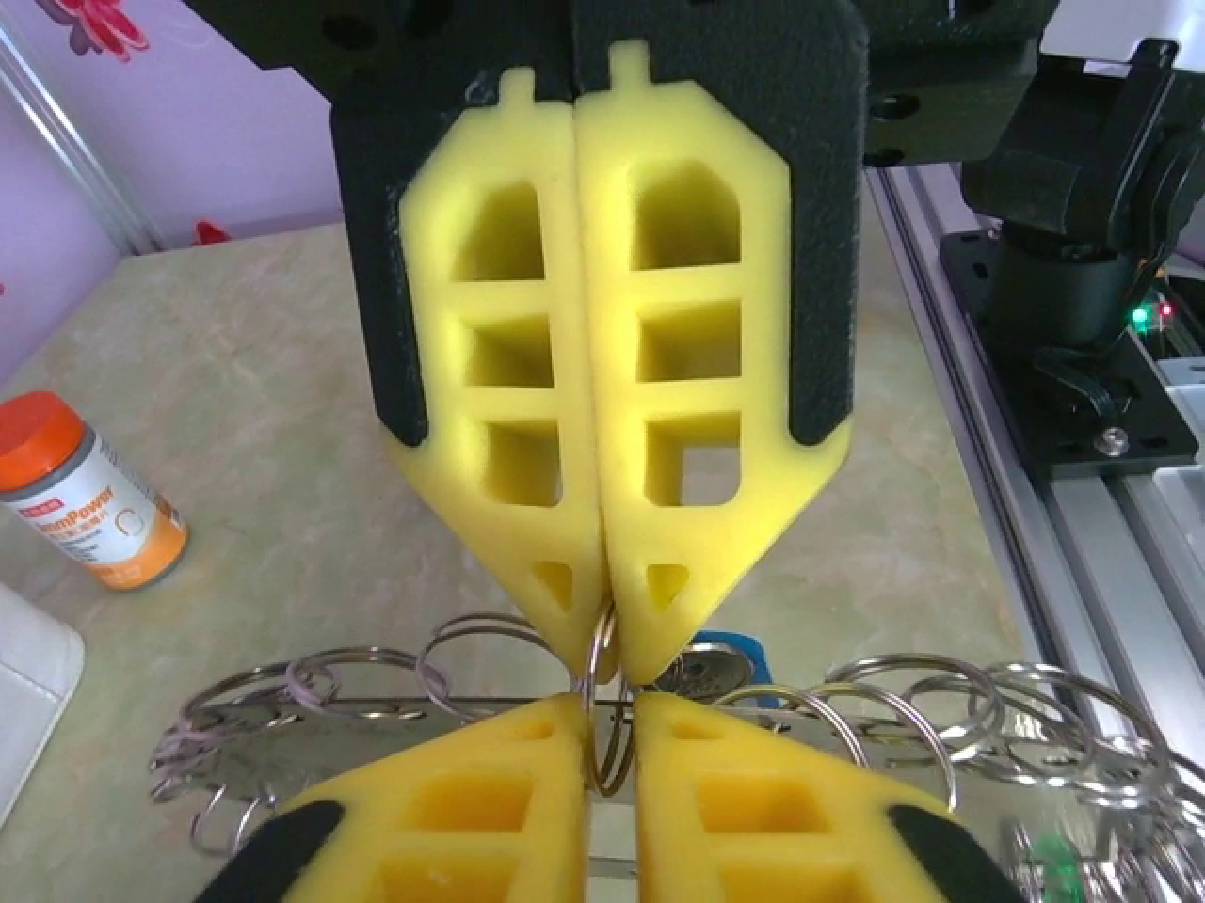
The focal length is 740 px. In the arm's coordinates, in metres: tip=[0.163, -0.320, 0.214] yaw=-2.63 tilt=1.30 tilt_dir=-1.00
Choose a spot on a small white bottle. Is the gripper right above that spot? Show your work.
Small white bottle: at (40, 648)
Where the gripper would land: (611, 681)
Error right in the image ~ -0.321 m
Error up in the image ~ 0.133 m
Image right, in the arm's axes = (cos(yaw), sin(yaw)) = (cos(-2.63), sin(-2.63)) = (-0.872, -0.490)
Image up, in the arm's axes = (-sin(yaw), cos(yaw)) = (0.490, -0.872)
Move = error right * image right + error up * image up = -0.321 * (-0.872, -0.490) + 0.133 * (0.490, -0.872) = (0.345, 0.041) m
Target = tip + move = (0.163, -0.320) + (0.345, 0.041) = (0.508, -0.279) m
Distance to move = sqrt(0.345**2 + 0.041**2) = 0.347 m
Lined up (within 0.02 m)? 0.347 >= 0.02, so no
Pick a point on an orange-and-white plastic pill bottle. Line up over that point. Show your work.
Orange-and-white plastic pill bottle: at (64, 480)
Where the gripper would land: (611, 681)
Error right in the image ~ -0.298 m
Error up in the image ~ 0.191 m
Image right, in the arm's axes = (cos(yaw), sin(yaw)) = (cos(-2.63), sin(-2.63)) = (-0.872, -0.490)
Image up, in the arm's axes = (-sin(yaw), cos(yaw)) = (0.490, -0.872)
Move = error right * image right + error up * image up = -0.298 * (-0.872, -0.490) + 0.191 * (0.490, -0.872) = (0.353, -0.021) m
Target = tip + move = (0.163, -0.320) + (0.353, -0.021) = (0.516, -0.341) m
Distance to move = sqrt(0.353**2 + (-0.021)**2) = 0.354 m
Lined up before the move (within 0.02 m)? 0.354 >= 0.02, so no
